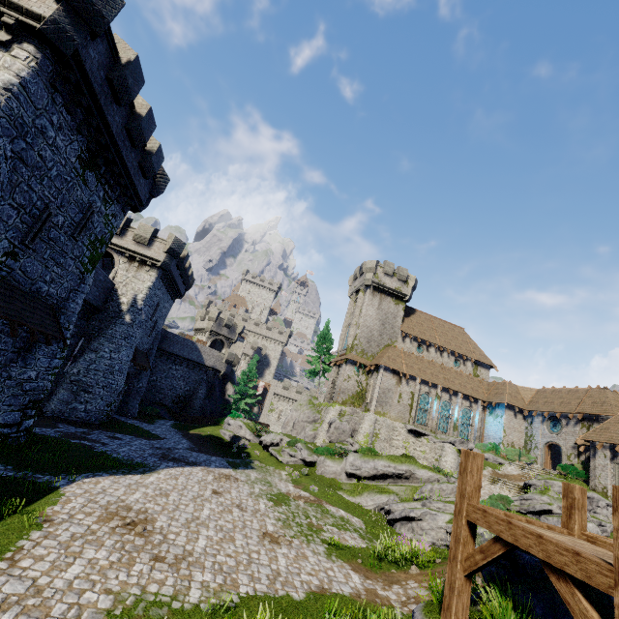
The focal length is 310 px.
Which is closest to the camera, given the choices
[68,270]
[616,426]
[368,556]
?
[368,556]

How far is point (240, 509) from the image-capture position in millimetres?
14195

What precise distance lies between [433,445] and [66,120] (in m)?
37.5

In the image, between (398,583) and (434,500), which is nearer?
(398,583)

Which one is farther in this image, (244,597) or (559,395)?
(559,395)

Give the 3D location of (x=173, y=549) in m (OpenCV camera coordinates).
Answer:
(-4.00, 7.08, 9.12)

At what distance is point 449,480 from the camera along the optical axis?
22031 mm

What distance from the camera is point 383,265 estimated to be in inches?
1716

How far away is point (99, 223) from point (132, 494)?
13466 mm

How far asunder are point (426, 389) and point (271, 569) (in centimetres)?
3199

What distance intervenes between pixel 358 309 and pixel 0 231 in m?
36.4

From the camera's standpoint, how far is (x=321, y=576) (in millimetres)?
10281

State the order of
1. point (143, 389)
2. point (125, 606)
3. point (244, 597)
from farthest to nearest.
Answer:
point (143, 389)
point (244, 597)
point (125, 606)

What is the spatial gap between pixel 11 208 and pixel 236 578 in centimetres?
1436

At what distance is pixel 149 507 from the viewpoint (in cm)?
1145

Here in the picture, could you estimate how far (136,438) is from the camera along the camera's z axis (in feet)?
76.7

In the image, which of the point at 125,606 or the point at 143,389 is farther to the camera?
the point at 143,389

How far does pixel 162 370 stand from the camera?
138 feet

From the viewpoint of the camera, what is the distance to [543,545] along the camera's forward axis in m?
4.99

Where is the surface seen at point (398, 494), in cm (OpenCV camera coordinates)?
(619, 1282, 2142)

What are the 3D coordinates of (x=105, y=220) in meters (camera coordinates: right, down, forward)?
(-11.30, -4.96, 17.17)

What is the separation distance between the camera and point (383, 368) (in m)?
36.8

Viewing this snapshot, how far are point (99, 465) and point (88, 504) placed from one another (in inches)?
233
